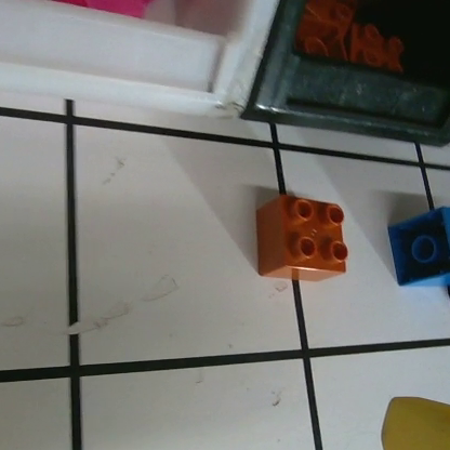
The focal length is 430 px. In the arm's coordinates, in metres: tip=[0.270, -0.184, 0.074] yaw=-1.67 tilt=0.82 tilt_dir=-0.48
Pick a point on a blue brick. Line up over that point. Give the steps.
Blue brick: at (448, 247)
Where the gripper would land: (103, 405)
Error right in the image ≈ 0.148 m
Error up in the image ≈ 0.068 m
Image right, in the arm's axes = (cos(yaw), sin(yaw)) = (cos(-1.67), sin(-1.67)) = (-0.099, -0.995)
Image up, in the arm's axes = (-sin(yaw), cos(yaw)) = (0.995, -0.099)
Move = error right × image right + error up × image up = 0.148 × (-0.099, -0.995) + 0.068 × (0.995, -0.099) = (0.053, -0.154) m
New position = tip + move = (0.270, -0.184) + (0.053, -0.154) = (0.323, -0.338) m
Distance to move = √(0.053² + (-0.154)²) = 0.163 m
Already lined up (within 0.02 m)? 0.163 ≥ 0.02, so no
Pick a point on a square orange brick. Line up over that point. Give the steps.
Square orange brick: at (302, 237)
Where the gripper would land: (103, 405)
Error right in the image ≈ 0.071 m
Error up in the image ≈ 0.064 m
Image right, in the arm's axes = (cos(yaw), sin(yaw)) = (cos(-1.67), sin(-1.67)) = (-0.099, -0.995)
Image up, in the arm's axes = (-sin(yaw), cos(yaw)) = (0.995, -0.099)
Move = error right × image right + error up × image up = 0.071 × (-0.099, -0.995) + 0.064 × (0.995, -0.099) = (0.057, -0.077) m
New position = tip + move = (0.270, -0.184) + (0.057, -0.077) = (0.327, -0.261) m
Distance to move = √(0.057² + (-0.077)²) = 0.096 m
Already lined up (within 0.02 m)? 0.096 ≥ 0.02, so no
